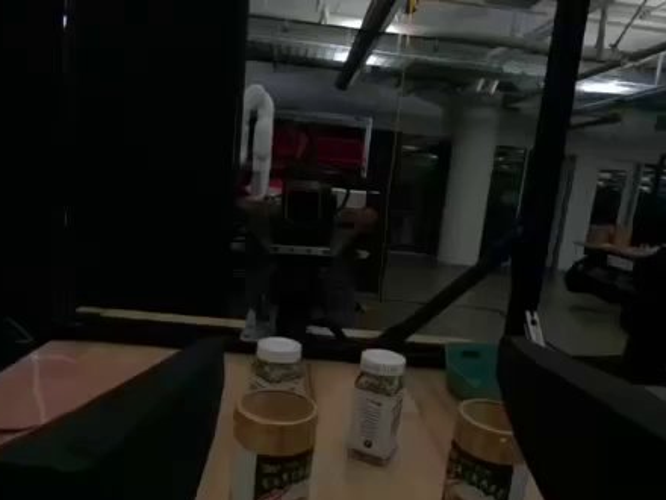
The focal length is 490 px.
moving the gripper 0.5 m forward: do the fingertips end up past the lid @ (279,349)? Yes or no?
Yes
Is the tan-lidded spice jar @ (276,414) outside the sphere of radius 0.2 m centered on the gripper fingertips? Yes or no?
Yes
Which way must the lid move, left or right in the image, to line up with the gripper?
right
